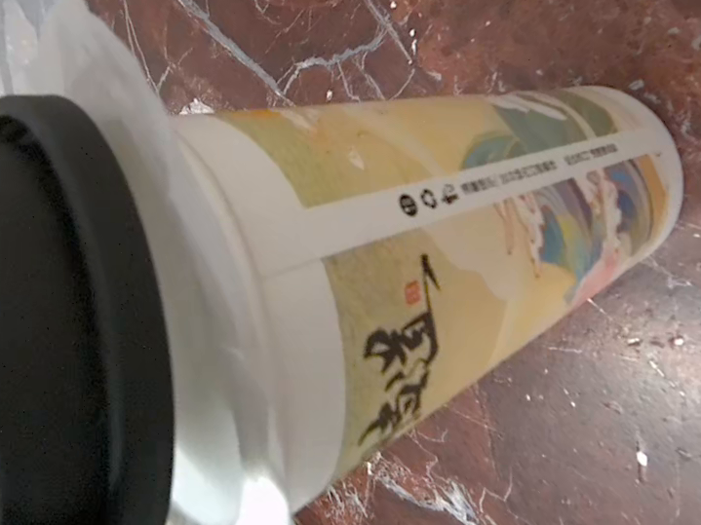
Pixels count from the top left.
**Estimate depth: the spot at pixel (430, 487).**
13.5 inches

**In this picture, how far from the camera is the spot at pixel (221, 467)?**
4.3 inches

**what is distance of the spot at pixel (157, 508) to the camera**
3.7 inches

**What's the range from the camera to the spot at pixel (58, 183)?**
3.8 inches

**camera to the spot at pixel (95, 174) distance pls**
3.6 inches

